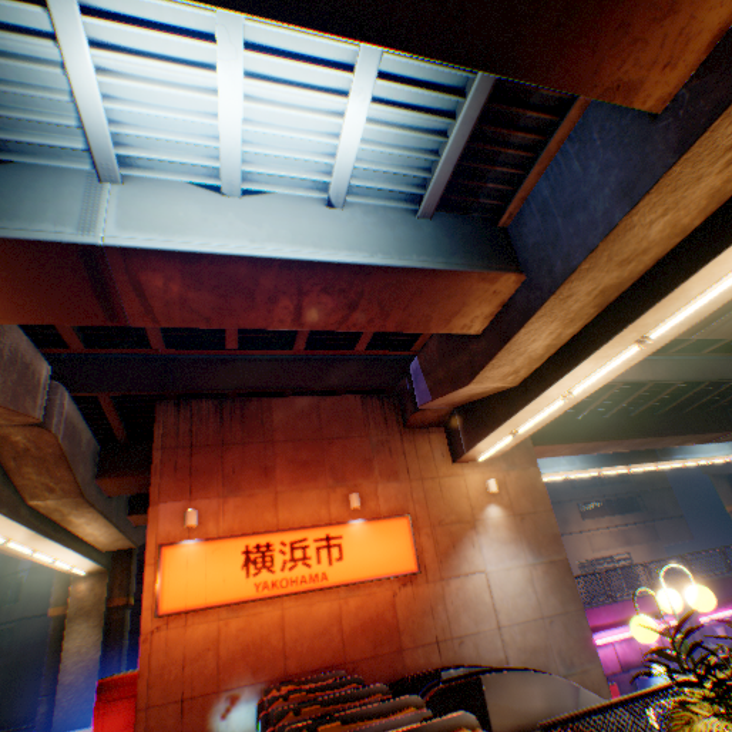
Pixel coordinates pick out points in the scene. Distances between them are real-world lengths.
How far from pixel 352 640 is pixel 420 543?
3.17 m

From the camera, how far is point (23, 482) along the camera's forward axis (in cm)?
1319

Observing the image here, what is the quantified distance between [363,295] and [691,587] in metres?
6.56

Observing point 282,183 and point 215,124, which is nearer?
point 215,124

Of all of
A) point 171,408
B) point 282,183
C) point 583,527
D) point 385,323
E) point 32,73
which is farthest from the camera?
point 583,527

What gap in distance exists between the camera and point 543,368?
34.1ft

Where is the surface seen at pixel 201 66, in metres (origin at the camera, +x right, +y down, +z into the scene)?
(-2.18, -4.02, 6.37)

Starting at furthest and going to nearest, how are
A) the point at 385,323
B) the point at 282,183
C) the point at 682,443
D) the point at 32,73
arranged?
the point at 682,443, the point at 385,323, the point at 282,183, the point at 32,73

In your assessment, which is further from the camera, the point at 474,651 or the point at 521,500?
the point at 521,500

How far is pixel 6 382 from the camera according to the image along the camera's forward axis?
9.55 meters

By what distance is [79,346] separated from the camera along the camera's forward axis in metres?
11.5

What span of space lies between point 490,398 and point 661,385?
42.9 feet

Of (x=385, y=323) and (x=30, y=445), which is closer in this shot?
(x=385, y=323)

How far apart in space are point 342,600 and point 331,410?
5.54 m

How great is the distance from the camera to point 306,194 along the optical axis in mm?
8330

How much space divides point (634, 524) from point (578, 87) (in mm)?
49568

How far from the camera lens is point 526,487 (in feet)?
49.5

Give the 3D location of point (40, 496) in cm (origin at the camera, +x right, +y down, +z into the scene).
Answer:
(-939, 381, 1380)

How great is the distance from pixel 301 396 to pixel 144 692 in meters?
8.25

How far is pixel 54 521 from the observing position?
1590 cm

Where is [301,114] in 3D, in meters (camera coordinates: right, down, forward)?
(-0.94, -3.77, 7.01)

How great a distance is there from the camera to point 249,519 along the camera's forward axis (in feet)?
41.5

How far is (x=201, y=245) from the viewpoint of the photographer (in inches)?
285
